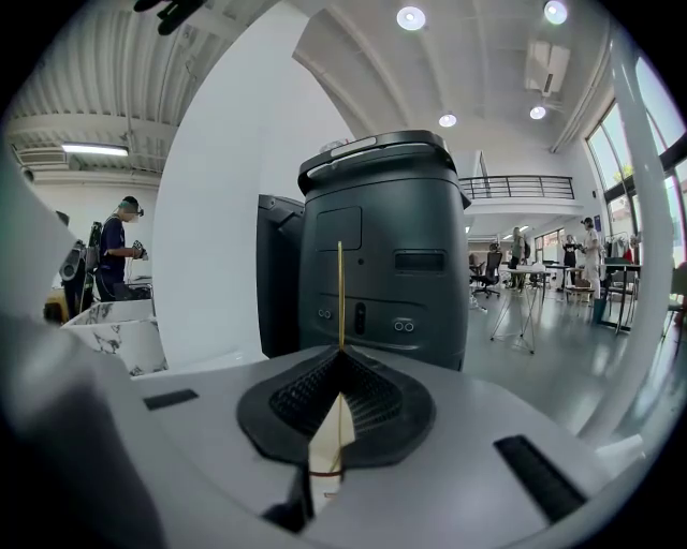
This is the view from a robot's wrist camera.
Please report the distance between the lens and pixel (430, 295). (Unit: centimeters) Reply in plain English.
The camera sees pixel (430, 295) at a depth of 36.0 cm.
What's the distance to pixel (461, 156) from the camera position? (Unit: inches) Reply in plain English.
From the lens, pixel (461, 156) is about 145.5 in away.
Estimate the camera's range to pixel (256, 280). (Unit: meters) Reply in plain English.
The camera sees pixel (256, 280) at a depth of 0.399 m.
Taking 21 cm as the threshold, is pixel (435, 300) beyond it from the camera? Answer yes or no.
yes
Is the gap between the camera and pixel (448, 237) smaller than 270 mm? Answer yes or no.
no
